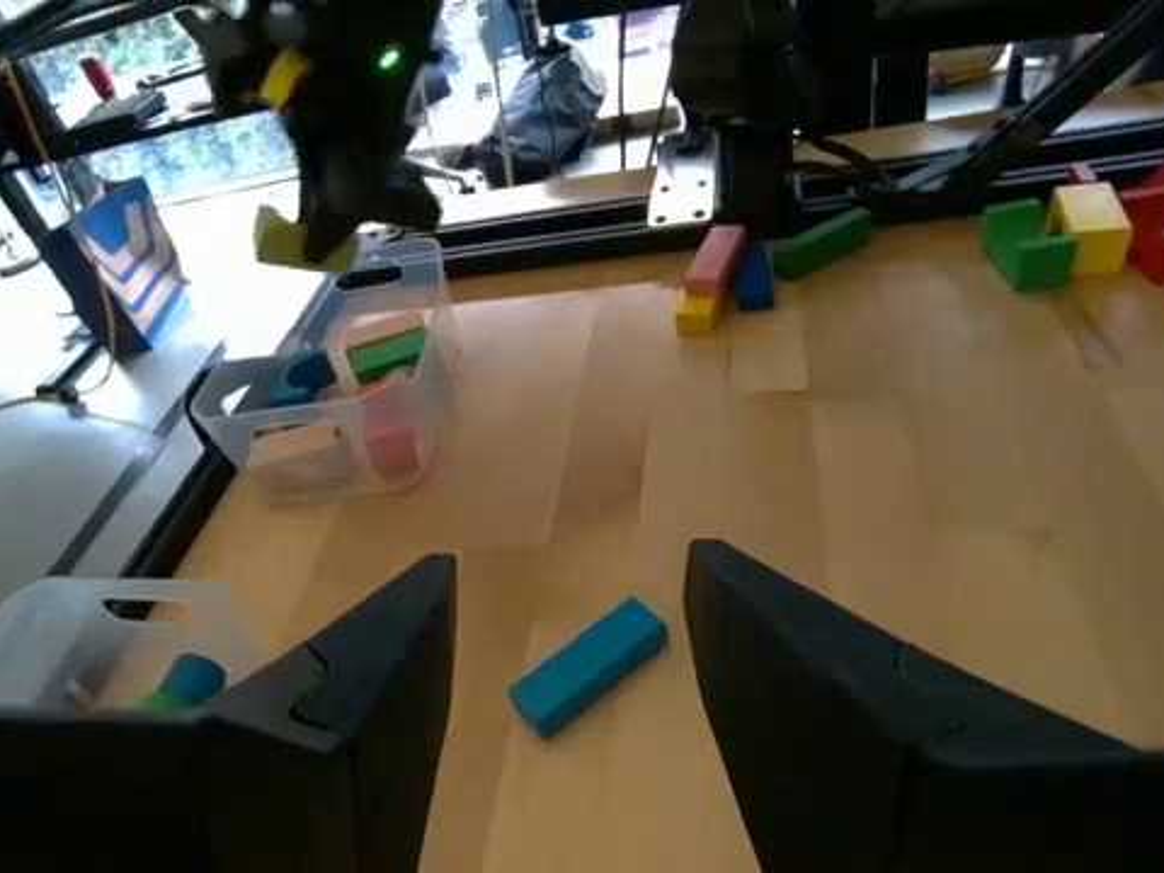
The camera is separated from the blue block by 35 cm.
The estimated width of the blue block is 3 cm.
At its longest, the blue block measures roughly 8 cm.
